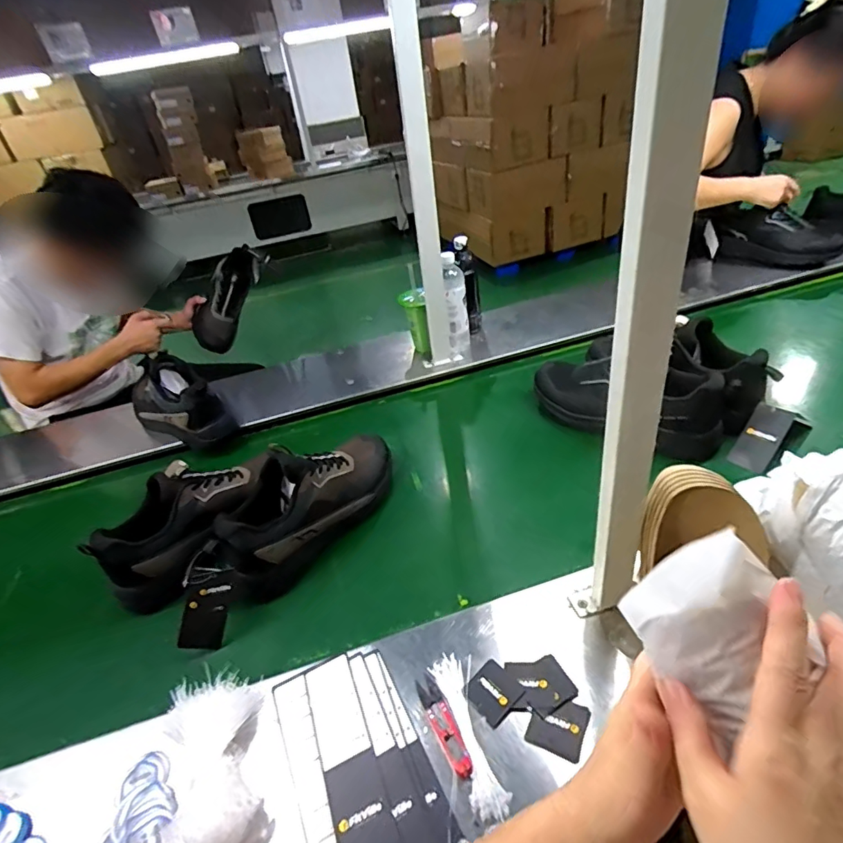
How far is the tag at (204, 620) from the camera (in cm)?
62.4
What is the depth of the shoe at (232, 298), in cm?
145.2
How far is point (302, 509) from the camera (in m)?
0.677
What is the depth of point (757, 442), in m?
0.749
